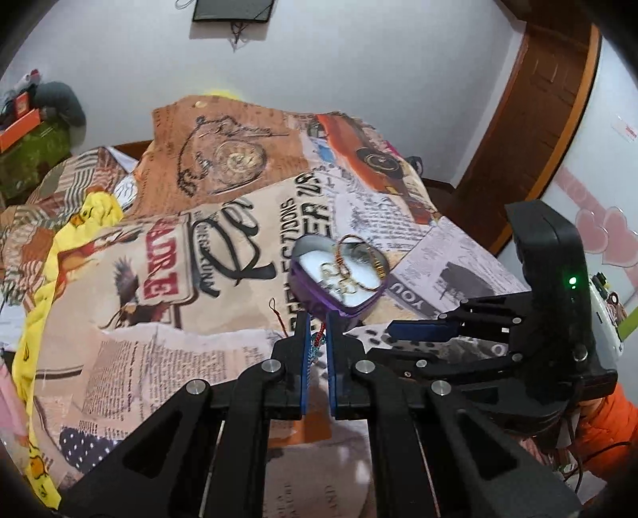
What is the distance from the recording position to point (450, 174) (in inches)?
80.04

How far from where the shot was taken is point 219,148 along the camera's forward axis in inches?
19.41

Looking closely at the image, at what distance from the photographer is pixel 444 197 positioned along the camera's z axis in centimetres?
202.4

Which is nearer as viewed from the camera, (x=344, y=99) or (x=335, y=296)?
(x=335, y=296)

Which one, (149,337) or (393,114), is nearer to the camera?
(149,337)

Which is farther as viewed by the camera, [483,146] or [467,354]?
[483,146]

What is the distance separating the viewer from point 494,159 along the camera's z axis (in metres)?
1.557

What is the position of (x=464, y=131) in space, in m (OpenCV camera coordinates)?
(1.262, -1.092, 1.655)

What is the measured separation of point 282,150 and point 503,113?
2.043m

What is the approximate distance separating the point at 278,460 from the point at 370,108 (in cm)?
171.2

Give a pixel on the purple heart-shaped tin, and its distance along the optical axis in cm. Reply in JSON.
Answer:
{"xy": [339, 275], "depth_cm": 23.2}

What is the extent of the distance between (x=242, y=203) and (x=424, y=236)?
286 mm

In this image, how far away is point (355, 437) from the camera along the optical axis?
0.133 meters

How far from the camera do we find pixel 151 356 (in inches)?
5.74

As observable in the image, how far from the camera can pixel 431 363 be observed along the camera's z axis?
0.429ft

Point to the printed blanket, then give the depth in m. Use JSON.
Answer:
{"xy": [160, 358], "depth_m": 0.147}

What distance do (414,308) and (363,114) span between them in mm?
1530

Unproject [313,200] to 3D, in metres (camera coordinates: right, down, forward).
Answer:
(-0.009, -0.079, 0.339)

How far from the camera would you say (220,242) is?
268 mm
